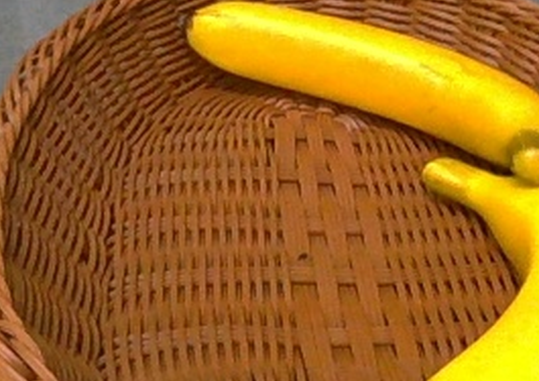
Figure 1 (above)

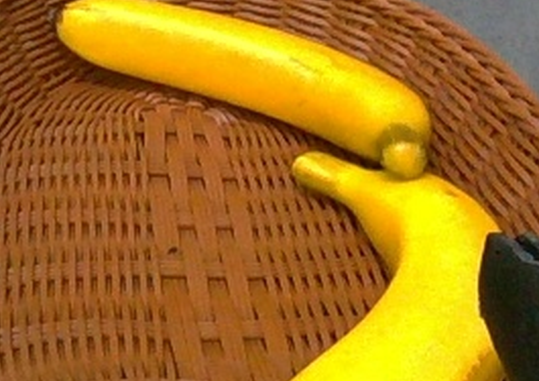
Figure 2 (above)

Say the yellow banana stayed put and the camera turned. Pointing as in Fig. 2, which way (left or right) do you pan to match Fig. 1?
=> left
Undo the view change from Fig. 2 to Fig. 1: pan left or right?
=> right
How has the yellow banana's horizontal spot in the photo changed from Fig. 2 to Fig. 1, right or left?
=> right
